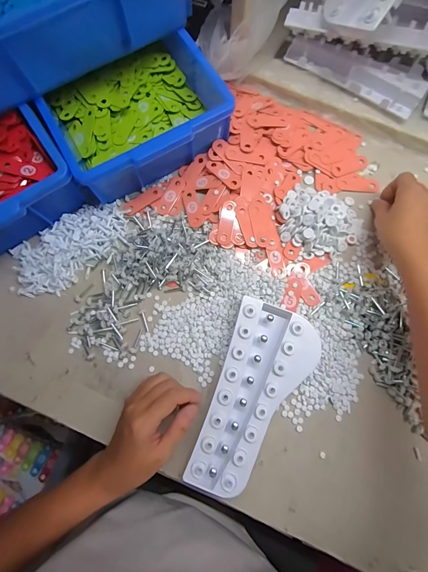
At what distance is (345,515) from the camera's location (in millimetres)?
369

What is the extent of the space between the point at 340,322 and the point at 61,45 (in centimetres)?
52.0

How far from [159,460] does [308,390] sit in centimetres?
20.4

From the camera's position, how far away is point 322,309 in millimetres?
414

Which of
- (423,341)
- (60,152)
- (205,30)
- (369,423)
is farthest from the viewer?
(205,30)

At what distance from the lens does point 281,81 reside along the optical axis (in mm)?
463

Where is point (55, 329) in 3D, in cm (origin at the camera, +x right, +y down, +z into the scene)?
(-22.9, 5.9, 41.3)

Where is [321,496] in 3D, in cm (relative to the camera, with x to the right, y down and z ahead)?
(13.0, 25.2, 37.3)

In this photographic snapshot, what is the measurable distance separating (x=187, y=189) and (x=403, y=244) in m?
0.31

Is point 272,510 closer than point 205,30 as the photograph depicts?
Yes

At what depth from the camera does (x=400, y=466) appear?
15.13 inches

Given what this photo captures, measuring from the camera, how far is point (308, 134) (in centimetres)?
46.1

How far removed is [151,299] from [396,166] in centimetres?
45.4

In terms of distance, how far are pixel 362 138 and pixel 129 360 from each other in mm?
513

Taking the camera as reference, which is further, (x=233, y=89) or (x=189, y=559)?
(x=233, y=89)

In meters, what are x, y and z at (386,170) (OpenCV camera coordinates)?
(0.285, -0.194, 0.460)

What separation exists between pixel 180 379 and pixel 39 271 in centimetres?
25.8

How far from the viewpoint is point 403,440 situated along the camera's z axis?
390 mm

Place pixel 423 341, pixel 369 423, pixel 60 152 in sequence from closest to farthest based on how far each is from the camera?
pixel 423 341
pixel 60 152
pixel 369 423

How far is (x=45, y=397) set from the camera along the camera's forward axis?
38.9 cm

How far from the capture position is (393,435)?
0.39 m

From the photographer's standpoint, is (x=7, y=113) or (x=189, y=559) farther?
(x=7, y=113)

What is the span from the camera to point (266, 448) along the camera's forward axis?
1.268 feet
